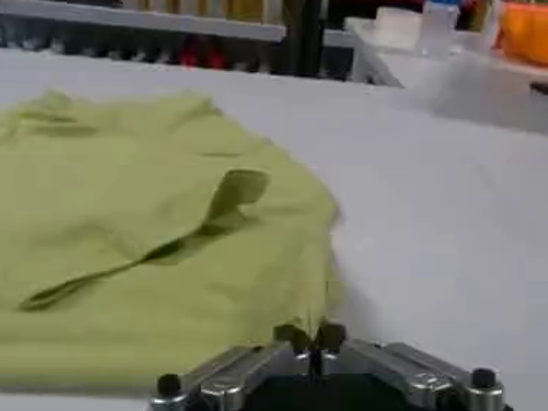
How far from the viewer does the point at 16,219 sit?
0.298 meters

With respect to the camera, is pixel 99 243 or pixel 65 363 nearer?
pixel 65 363

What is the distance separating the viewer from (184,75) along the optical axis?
61.5 cm

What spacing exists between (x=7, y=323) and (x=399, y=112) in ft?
1.584

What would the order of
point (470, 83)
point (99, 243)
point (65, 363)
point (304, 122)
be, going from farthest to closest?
1. point (470, 83)
2. point (304, 122)
3. point (99, 243)
4. point (65, 363)

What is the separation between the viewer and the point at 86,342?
0.710 ft

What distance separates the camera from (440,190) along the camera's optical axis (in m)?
0.401

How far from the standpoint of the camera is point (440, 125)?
1.817 ft

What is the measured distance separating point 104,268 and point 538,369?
237mm

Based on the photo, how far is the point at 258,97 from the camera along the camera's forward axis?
0.570 m

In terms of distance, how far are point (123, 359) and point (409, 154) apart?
0.348 m

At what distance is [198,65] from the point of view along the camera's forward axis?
1.391 meters

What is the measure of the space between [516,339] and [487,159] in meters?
0.265

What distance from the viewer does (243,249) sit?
0.297m

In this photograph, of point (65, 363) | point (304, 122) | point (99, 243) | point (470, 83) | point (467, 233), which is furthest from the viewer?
point (470, 83)

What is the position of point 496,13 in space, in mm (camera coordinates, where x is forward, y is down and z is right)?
(1039, -418, 487)

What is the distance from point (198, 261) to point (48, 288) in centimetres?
8.0

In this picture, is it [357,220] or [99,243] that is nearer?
[99,243]

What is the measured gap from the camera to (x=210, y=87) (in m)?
0.584

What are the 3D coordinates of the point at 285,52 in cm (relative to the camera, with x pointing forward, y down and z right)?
(133.6, -41.6, 3.4)

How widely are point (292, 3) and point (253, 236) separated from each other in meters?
1.079

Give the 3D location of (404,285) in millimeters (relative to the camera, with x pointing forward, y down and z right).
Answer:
(283, 48, 79)
